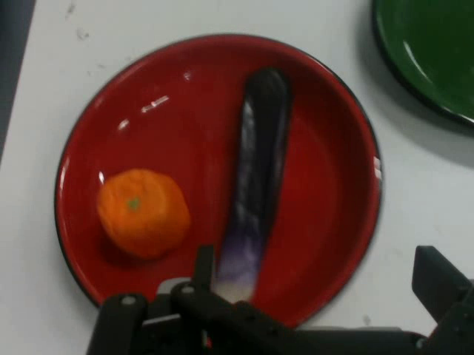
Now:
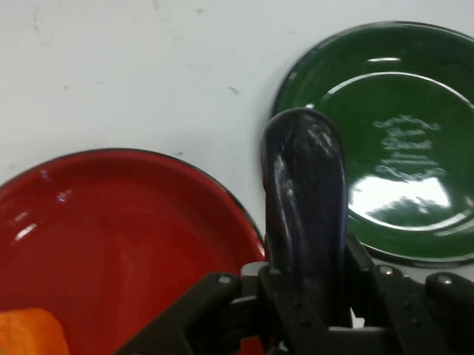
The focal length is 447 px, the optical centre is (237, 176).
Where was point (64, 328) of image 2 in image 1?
[182, 194]
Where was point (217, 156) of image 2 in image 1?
[317, 47]
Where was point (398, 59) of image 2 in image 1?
out of view
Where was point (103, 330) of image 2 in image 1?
[215, 196]
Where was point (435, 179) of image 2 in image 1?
out of view
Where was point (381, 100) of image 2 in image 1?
out of view
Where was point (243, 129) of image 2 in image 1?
[343, 21]
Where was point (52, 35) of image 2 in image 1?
out of view
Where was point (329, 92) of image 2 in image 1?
out of view
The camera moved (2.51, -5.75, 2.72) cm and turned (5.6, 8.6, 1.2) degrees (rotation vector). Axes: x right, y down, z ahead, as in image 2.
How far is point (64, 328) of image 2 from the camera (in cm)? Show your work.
In image 1: (182, 194)
Lens distortion: small
With the camera's turn undone = (182, 194) rotated by (-5.6, -8.6, -1.2) degrees = (112, 241)
Parallax in y = 241 - 328 = -87 px
Pixels from centre = 241 - 176 = 65 px
Depth = (focal length * move down - pixels from centre * move ahead) / parallax = (447 * (-5.75) - 65 * 2.72) / (-87) = (-2570.25 - 176.8) / (-87) = -2747.05 / (-87) = 31.6 cm
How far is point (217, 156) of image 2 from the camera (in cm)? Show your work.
In image 1: (317, 47)
Lens distortion: small
With the camera's turn undone = (317, 47) rotated by (-5.6, -8.6, -1.2) degrees = (246, 94)
Parallax in y = 94 - 156 = -62 px
Pixels from centre = 94 - 176 = -82 px
Depth = (focal length * move down - pixels from centre * move ahead) / parallax = (447 * (-5.75) - (-82) * 2.72) / (-62) = (-2570.25 - (-223.04)) / (-62) = -2347.21 / (-62) = 37.9 cm
